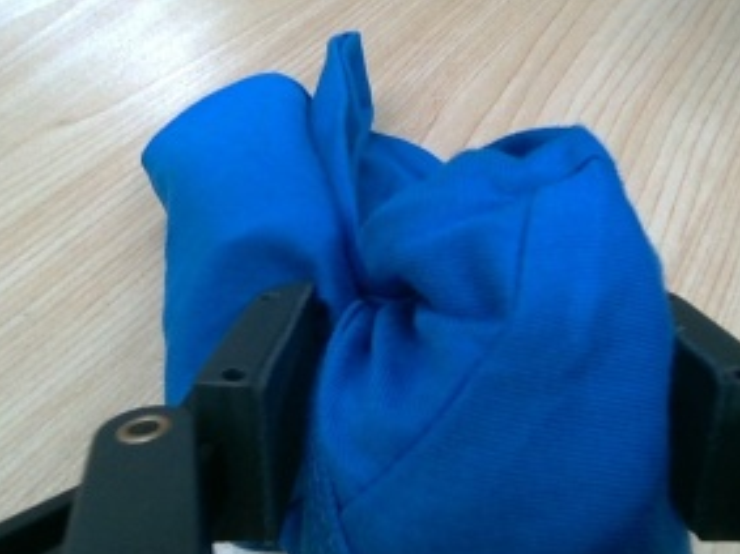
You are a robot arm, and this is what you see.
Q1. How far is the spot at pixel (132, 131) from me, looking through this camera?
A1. 18.6 centimetres

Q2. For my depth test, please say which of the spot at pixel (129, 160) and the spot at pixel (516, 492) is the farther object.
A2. The spot at pixel (129, 160)

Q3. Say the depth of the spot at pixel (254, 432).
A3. 6.9 centimetres

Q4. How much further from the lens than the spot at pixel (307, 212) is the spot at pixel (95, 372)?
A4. 4.3 centimetres

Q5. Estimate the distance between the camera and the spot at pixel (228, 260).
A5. 10.0 centimetres

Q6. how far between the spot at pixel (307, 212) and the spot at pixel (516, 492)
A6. 5.7 centimetres

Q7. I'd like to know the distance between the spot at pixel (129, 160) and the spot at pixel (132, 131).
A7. 1.3 centimetres

